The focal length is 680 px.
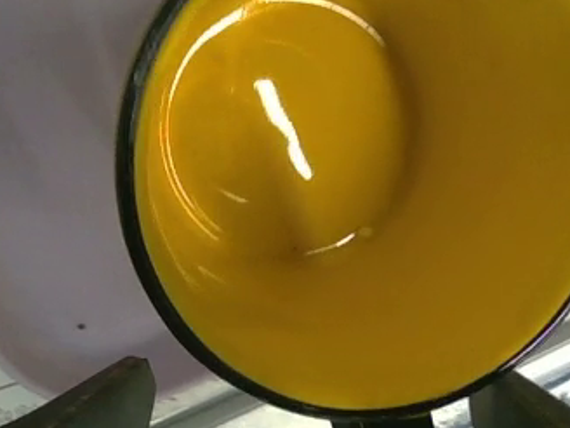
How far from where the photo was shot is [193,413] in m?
0.203

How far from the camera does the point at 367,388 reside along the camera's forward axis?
125 millimetres

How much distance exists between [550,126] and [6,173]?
131 millimetres

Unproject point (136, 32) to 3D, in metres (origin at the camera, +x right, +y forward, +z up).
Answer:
(-0.037, 0.179, 0.045)

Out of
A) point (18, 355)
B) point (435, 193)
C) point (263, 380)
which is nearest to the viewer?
point (263, 380)

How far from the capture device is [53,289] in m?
0.187

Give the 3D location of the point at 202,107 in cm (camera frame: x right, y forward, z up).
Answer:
(-1.9, 16.6, 2.5)

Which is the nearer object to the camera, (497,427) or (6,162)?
(497,427)

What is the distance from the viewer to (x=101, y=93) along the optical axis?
18.0 centimetres

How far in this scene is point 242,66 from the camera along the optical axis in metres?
0.165

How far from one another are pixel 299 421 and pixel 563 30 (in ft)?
0.476

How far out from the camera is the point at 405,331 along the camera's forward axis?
0.466ft

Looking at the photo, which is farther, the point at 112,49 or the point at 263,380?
the point at 112,49

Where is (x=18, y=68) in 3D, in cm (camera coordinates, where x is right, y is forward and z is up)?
(-6.5, 17.4, 3.5)

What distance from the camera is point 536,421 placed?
4.09 inches

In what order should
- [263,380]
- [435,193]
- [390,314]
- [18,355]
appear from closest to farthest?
[263,380] → [390,314] → [435,193] → [18,355]

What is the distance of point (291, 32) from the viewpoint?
0.166 metres

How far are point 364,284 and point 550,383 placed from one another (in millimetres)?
112

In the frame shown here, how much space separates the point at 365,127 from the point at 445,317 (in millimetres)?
58

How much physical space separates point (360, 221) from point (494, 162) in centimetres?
4.4

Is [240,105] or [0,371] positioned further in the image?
[0,371]

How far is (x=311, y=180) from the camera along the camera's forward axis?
17.8 cm

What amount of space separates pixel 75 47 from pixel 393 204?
9.0 cm
